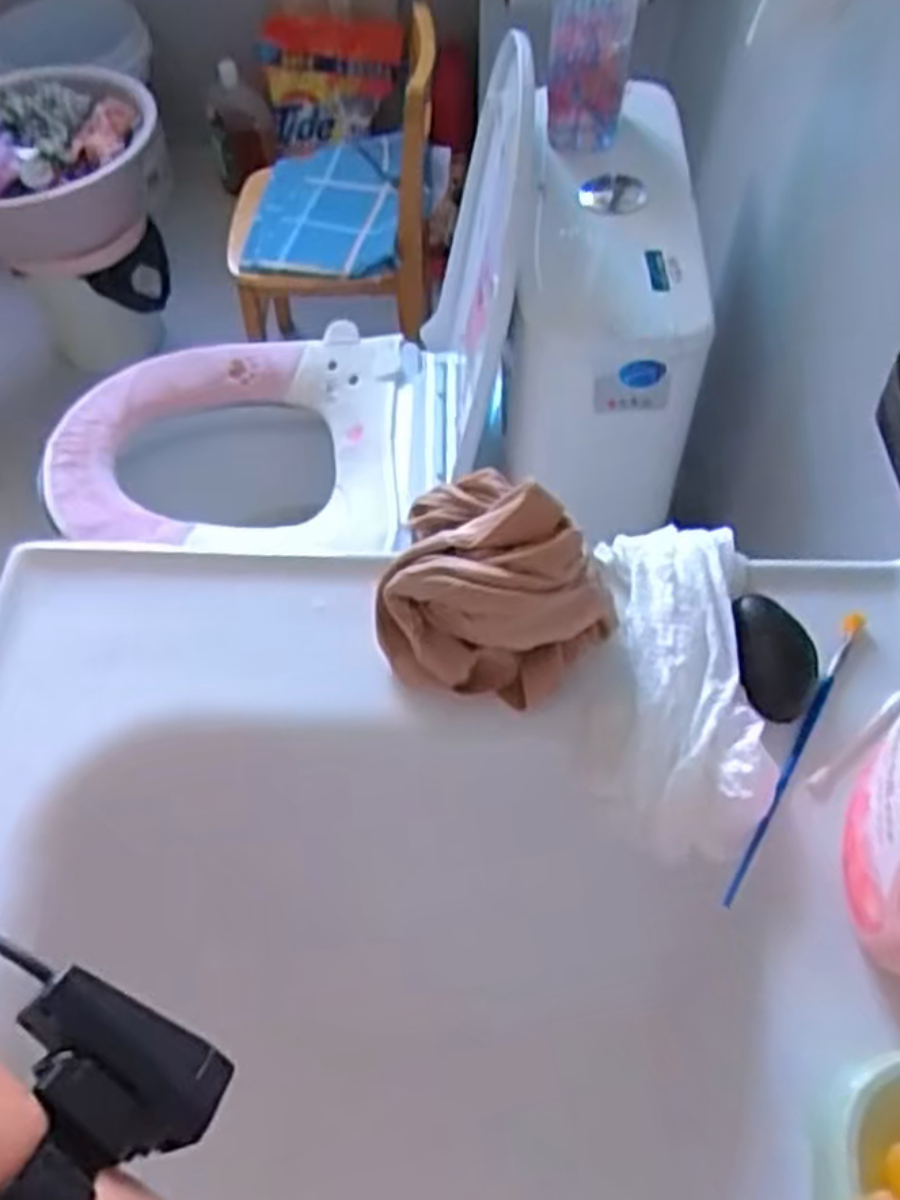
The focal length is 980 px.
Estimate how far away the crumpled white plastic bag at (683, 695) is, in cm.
47.0
